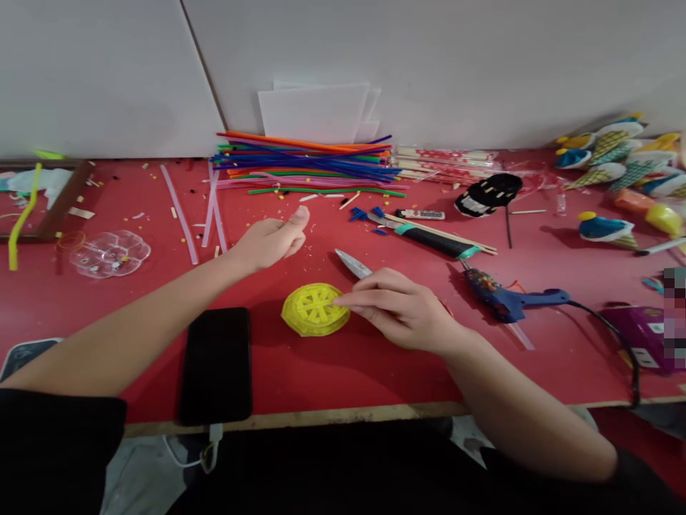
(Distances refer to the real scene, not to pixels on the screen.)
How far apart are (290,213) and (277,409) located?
36.3 cm

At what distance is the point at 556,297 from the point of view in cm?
36.8

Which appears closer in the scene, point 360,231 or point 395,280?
point 395,280

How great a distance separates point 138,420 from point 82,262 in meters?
0.29

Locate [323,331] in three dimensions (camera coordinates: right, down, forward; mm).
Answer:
(-22, 106, 240)

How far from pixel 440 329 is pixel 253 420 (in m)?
0.24

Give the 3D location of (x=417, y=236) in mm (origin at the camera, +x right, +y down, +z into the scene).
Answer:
(118, -45, 401)

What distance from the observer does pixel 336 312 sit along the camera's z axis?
0.22 m

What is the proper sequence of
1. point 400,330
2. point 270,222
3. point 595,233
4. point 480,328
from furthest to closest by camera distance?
point 595,233 → point 480,328 → point 270,222 → point 400,330

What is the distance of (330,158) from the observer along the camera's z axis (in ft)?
1.36

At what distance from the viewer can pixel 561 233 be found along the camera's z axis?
1.557 ft

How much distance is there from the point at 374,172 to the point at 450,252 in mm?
227

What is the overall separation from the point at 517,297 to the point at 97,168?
77.1 cm

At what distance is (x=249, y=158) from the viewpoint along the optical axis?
387 millimetres

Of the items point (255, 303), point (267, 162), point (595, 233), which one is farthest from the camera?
point (595, 233)

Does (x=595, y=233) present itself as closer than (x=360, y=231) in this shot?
No

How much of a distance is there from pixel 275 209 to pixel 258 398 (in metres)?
0.36

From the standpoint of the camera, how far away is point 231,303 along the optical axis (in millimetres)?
286

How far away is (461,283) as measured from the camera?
1.224 feet

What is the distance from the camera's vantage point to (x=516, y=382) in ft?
0.79

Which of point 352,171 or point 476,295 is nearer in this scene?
point 476,295

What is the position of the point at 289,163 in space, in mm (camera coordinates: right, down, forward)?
(-99, -225, 400)

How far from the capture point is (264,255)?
0.23 m
